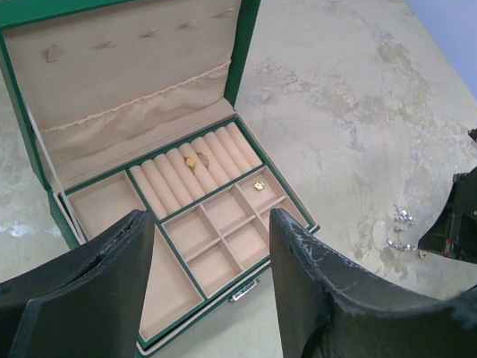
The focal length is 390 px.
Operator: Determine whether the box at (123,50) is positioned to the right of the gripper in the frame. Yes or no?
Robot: No
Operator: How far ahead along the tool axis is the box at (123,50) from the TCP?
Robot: 8in
